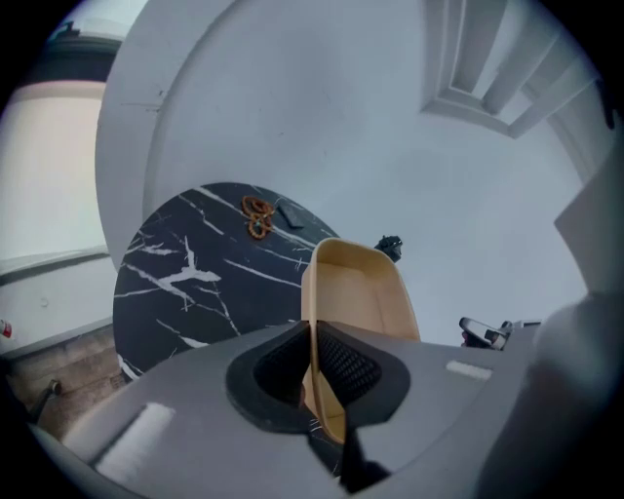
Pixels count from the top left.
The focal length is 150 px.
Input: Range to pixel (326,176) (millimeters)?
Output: 691 millimeters
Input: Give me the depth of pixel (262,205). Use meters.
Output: 0.417 meters
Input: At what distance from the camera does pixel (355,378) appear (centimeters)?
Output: 6.2 centimeters
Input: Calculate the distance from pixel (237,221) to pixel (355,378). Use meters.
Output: 0.348 meters
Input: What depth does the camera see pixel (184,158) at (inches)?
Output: 9.8 inches
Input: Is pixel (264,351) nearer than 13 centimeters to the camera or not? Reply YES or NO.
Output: YES
